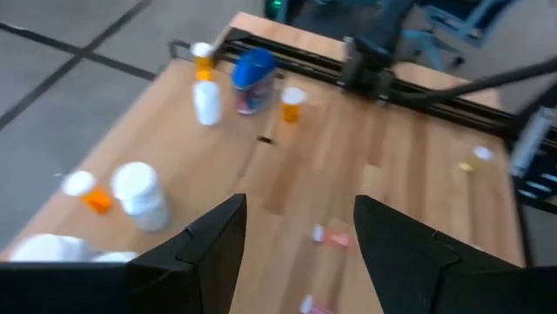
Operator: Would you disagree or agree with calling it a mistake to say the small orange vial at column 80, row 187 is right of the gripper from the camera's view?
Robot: agree
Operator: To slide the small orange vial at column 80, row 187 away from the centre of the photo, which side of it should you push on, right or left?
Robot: right
